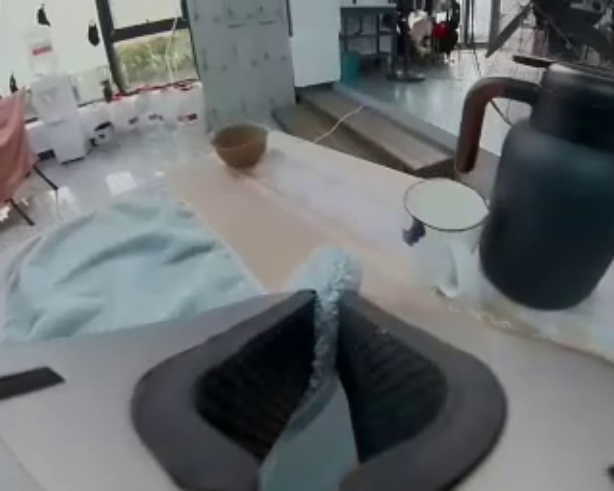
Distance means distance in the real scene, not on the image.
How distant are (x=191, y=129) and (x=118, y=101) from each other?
0.831 meters

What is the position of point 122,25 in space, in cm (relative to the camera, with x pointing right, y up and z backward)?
(-204.9, 212.3, -219.9)

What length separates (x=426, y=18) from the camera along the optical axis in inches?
104.15

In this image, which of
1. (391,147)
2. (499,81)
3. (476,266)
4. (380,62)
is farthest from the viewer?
(380,62)

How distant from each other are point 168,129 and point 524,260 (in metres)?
3.093

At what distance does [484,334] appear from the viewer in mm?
252

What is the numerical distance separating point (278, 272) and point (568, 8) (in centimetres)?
90.1

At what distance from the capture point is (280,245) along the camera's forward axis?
36.7cm

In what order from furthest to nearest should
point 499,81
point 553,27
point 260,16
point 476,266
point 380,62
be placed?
1. point 380,62
2. point 260,16
3. point 553,27
4. point 476,266
5. point 499,81

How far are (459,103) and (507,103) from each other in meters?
2.253

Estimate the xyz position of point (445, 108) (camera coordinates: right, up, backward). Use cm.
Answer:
(106.8, 99.0, -188.6)

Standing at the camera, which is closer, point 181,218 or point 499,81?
point 499,81

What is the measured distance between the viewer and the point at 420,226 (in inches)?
9.55

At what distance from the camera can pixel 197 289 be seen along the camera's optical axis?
32.5 centimetres

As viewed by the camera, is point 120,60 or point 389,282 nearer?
point 389,282

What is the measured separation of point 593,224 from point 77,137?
3516mm

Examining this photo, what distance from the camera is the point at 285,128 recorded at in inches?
93.03

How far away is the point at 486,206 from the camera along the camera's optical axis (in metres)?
0.237

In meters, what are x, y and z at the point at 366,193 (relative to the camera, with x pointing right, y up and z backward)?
(0.089, 0.075, -0.427)

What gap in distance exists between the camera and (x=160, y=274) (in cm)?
33.8

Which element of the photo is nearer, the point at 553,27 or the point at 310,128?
the point at 553,27

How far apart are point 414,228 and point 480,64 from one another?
408.9 cm

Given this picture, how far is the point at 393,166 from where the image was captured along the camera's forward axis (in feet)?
5.330
